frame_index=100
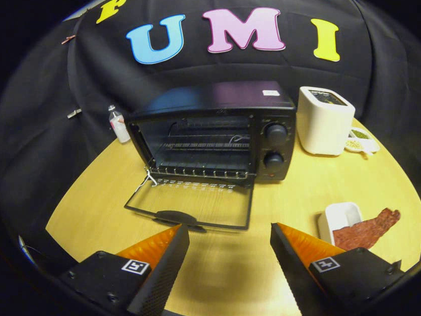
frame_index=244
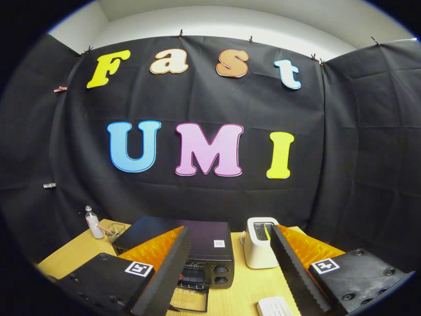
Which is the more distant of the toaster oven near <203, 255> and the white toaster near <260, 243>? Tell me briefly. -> My answer is the white toaster.
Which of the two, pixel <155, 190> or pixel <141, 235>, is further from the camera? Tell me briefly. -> Farther: pixel <155, 190>
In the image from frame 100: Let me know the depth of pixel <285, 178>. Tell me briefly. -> The depth is 35.3 cm.
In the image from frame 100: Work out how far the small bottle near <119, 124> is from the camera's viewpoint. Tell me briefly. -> I'd say 59.2 cm.
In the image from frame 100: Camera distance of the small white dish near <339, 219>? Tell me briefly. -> Depth: 21.5 cm.
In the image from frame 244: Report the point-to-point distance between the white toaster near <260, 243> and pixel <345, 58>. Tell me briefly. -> I get 144.1 cm.
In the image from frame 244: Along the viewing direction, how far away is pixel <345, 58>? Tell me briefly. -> It's 66.1 cm away.
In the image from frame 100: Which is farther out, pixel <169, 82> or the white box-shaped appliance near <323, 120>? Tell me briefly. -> Farther: pixel <169, 82>
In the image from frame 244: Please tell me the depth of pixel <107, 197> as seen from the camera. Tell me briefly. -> Its depth is about 82.2 cm.
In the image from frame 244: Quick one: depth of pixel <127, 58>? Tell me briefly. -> Its depth is about 78.9 cm.
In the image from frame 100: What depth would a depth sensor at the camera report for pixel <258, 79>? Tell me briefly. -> 66.4 cm or so.
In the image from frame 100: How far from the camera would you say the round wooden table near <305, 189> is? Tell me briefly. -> Looks like 31.6 cm.
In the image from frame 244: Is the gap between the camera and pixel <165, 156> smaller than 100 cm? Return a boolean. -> true
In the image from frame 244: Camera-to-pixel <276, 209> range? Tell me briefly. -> 91.3 cm or so.
